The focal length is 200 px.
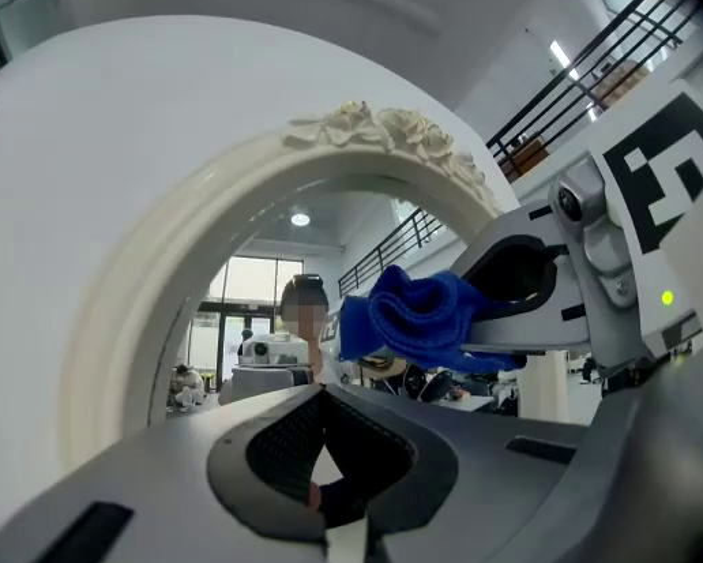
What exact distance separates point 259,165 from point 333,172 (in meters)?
0.078

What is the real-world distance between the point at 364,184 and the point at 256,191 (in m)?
0.142

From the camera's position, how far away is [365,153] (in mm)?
185

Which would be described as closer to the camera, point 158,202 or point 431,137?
point 158,202

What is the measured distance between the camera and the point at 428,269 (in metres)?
3.449

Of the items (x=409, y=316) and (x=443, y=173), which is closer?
(x=409, y=316)

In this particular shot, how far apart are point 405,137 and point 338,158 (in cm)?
8.9

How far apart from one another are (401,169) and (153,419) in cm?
31.8

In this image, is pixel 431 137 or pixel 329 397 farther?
pixel 431 137

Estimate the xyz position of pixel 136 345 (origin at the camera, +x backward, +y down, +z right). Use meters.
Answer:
(-0.066, 0.032, -0.104)

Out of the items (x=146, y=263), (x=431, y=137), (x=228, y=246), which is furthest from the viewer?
(x=431, y=137)

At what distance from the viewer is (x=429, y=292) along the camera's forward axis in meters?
0.116

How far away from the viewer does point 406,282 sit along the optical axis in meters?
0.122

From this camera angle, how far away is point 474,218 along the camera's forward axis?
0.262 metres

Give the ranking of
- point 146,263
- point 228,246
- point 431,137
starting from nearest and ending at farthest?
point 146,263, point 228,246, point 431,137

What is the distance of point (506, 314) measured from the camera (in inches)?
4.34

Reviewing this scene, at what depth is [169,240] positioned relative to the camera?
8.6cm

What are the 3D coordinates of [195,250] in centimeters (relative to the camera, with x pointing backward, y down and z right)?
(-9.6, -1.8, -8.8)

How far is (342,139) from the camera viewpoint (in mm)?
164

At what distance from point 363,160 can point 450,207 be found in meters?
0.144

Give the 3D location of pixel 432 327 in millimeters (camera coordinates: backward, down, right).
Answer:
(-111, 25, 45)

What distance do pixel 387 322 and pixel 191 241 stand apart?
0.398 ft

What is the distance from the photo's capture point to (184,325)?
0.358 ft
